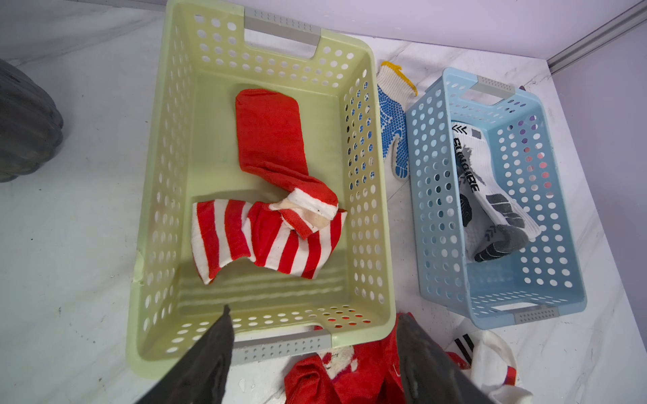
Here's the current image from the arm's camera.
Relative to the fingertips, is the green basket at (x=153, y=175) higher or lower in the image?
higher
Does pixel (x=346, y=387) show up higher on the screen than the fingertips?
no
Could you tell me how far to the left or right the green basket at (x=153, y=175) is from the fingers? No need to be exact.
left: 5 inches
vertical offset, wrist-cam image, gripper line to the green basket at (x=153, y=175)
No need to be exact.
up: 1 inch
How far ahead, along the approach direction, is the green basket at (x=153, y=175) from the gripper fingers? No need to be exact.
approx. 4 inches
